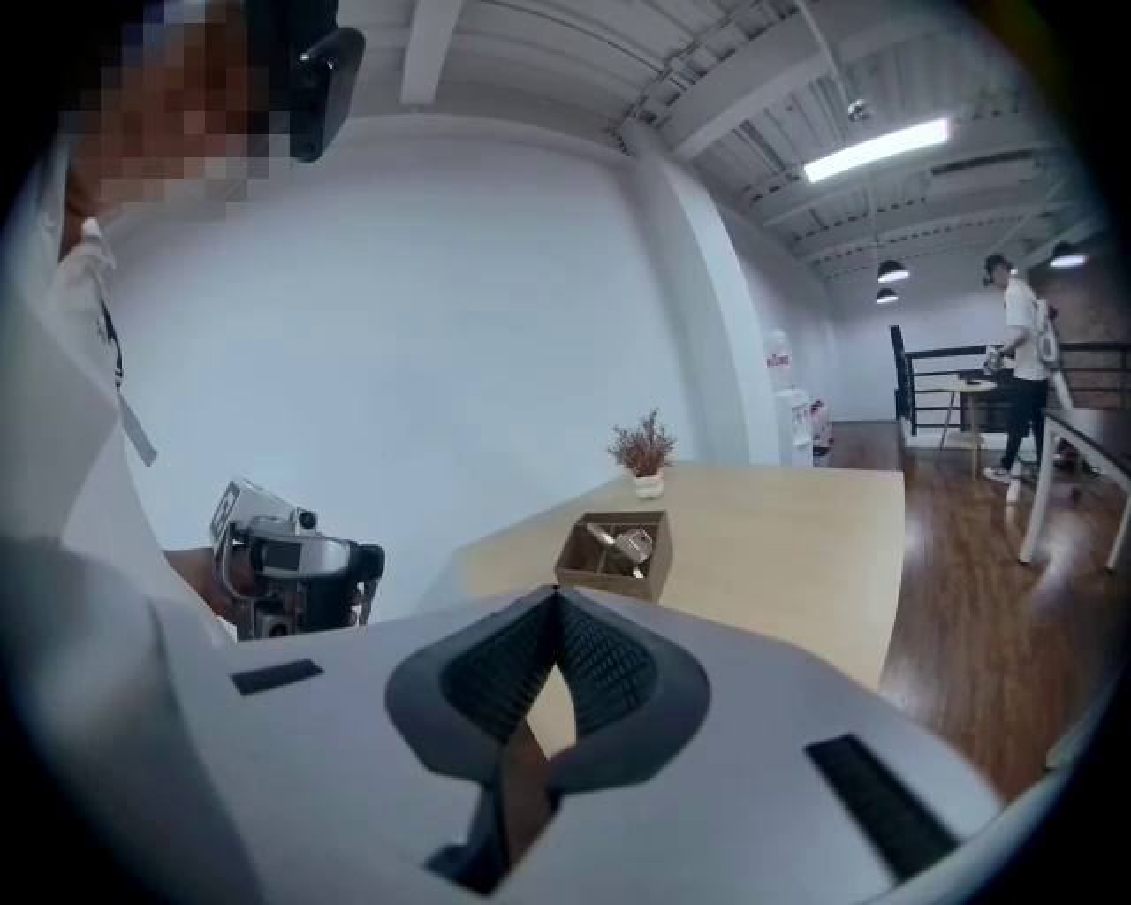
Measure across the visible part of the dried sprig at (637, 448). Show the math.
Real size: about 18.2 cm
Edge pixels: (617, 461), (666, 431)
Apparent size = sqrt((666 - 617)^2 + (461 - 431)^2) = 57 px
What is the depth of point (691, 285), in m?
1.24
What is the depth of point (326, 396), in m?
0.65
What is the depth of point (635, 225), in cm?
122.0
